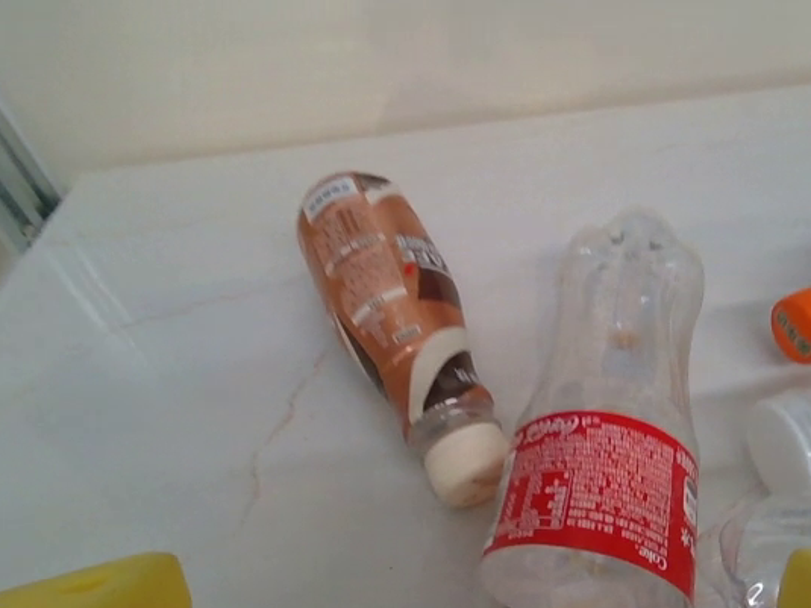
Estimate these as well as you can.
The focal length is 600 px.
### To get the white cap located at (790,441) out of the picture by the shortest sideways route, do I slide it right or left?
Right.

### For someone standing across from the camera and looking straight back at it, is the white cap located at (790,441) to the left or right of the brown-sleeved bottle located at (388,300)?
Left.

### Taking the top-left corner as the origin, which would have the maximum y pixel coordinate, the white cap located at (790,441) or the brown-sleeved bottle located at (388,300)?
The white cap.

